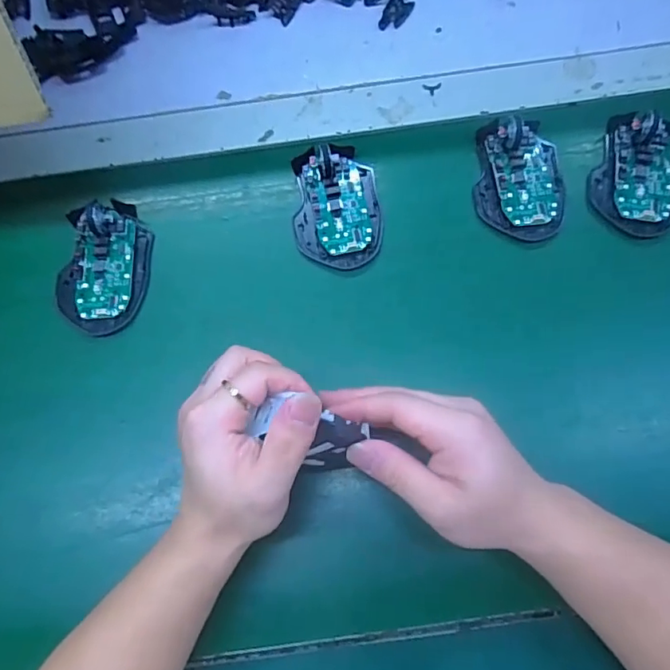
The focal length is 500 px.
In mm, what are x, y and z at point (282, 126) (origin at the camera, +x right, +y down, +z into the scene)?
(-48, -193, 463)

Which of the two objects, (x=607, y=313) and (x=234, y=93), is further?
(x=234, y=93)

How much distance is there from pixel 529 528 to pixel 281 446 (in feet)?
0.486

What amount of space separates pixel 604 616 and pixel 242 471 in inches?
8.69

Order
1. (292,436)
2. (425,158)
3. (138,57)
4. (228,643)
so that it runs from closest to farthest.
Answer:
(292,436) < (228,643) < (425,158) < (138,57)

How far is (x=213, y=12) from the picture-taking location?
504 mm

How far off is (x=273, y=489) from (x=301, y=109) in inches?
14.07

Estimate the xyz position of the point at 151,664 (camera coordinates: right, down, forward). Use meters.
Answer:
(-0.103, 0.185, 0.281)

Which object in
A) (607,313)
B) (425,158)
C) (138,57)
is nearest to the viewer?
(607,313)

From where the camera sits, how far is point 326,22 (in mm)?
500

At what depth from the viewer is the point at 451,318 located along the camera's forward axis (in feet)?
1.315

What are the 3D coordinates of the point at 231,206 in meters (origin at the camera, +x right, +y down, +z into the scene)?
(-0.092, -0.113, 0.443)

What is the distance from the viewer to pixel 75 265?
41.6cm

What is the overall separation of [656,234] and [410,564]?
0.326m

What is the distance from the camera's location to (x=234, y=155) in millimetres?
458

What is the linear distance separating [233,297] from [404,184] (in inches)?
7.01

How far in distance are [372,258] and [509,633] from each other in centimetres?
29.1

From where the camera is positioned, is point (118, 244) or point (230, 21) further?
point (230, 21)

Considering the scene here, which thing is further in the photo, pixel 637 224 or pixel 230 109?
pixel 230 109

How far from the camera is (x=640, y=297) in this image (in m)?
0.389

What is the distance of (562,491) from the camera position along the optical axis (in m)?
0.305

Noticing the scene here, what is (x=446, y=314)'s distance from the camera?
1.320ft

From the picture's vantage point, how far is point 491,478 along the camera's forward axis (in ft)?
0.913
